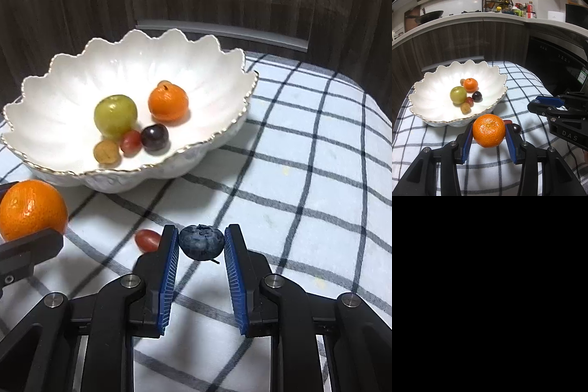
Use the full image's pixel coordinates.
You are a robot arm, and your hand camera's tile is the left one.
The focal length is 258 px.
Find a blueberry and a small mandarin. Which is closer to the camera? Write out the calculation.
Blueberry: at (201, 241), depth ≈ 10.9 cm
Small mandarin: at (168, 102), depth ≈ 26.7 cm
Comparison: 10.9 < 26.7
Closer to the camera: blueberry
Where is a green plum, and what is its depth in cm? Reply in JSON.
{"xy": [114, 116], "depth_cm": 24.2}
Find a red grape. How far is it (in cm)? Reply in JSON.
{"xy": [147, 239], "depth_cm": 18.1}
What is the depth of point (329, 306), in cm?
6.4
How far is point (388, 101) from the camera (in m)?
0.61
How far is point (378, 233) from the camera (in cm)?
17.7
